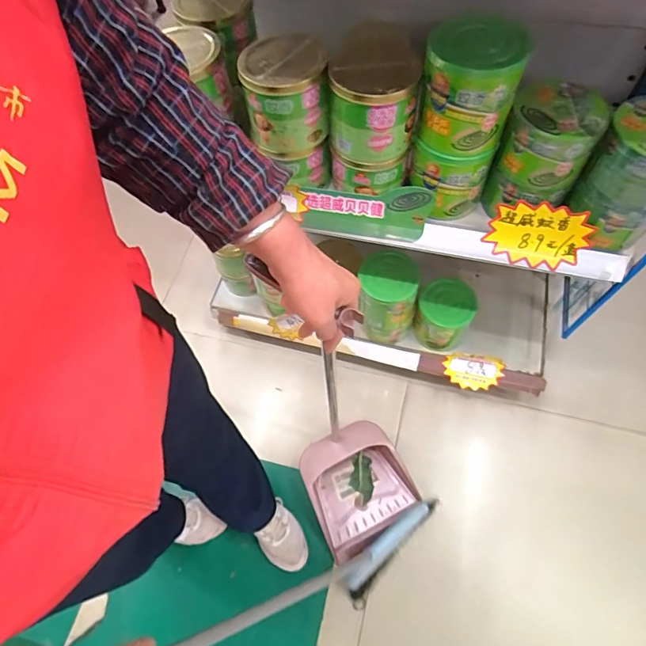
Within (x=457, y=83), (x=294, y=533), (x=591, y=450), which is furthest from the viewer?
(x=591, y=450)

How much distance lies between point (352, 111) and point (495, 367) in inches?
28.16

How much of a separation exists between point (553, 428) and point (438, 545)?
16.29 inches

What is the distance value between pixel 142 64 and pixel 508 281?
1.12 m

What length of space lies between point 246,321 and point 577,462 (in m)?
0.93

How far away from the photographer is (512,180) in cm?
72.2

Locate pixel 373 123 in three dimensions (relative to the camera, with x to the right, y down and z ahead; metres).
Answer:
(0.074, -0.294, 0.669)

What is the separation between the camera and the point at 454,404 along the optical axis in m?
1.23

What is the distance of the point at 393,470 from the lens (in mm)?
1153

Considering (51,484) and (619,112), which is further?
(619,112)

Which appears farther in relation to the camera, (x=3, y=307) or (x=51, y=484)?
(x=51, y=484)

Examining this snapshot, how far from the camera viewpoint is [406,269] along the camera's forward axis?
39.50 inches

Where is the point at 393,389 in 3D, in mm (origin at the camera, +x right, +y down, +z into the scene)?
(196, 185, 1261)

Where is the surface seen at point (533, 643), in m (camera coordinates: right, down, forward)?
(0.473, 0.720, 1.023)

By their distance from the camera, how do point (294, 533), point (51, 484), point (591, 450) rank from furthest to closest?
point (591, 450) → point (294, 533) → point (51, 484)

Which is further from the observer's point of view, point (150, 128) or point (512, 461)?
point (512, 461)

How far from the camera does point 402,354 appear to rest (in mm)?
1159

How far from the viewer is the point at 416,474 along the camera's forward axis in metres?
1.17

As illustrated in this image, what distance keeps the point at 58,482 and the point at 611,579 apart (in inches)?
52.94

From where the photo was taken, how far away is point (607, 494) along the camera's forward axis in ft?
3.79

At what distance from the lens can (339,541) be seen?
1090 mm

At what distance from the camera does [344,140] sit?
0.73 metres

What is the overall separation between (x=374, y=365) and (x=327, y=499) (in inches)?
14.96
